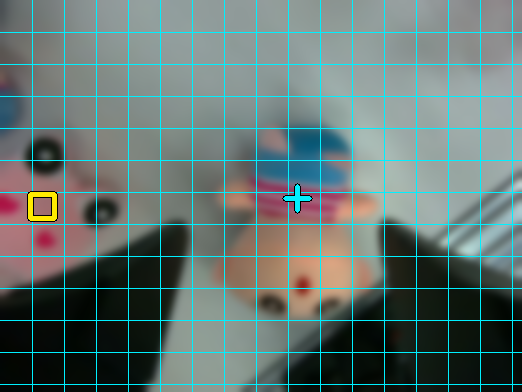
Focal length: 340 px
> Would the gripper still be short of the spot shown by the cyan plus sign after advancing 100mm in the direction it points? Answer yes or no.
no
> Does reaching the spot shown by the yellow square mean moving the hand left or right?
I'd say left.
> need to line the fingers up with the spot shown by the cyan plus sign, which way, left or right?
For the spot shown by the cyan plus sign, it's right.
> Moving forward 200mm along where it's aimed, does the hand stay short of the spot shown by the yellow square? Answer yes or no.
no
